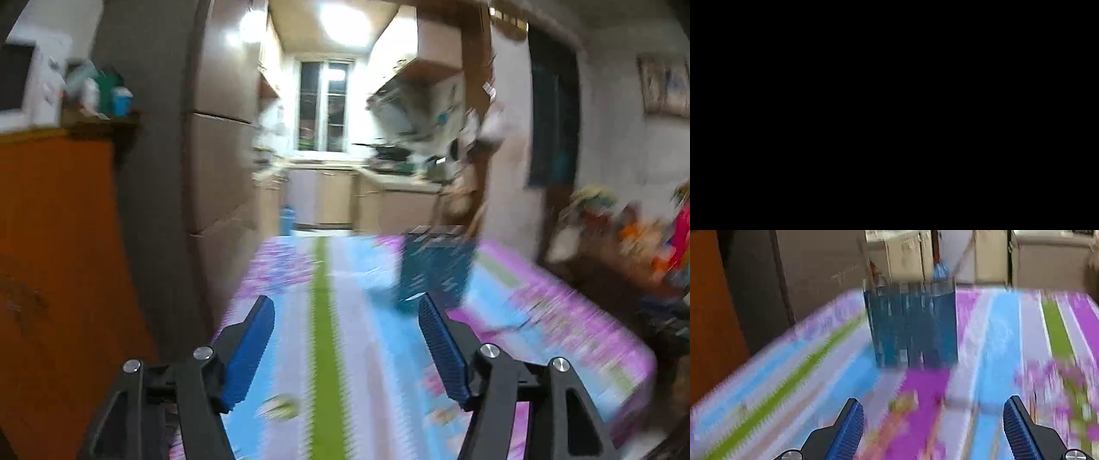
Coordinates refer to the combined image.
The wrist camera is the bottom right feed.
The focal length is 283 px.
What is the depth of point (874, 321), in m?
0.450
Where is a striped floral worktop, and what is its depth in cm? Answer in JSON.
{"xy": [1080, 345], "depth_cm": 48.8}
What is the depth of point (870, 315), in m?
0.450
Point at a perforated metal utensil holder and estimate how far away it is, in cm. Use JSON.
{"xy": [911, 329], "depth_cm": 44.0}
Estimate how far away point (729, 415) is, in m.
0.370
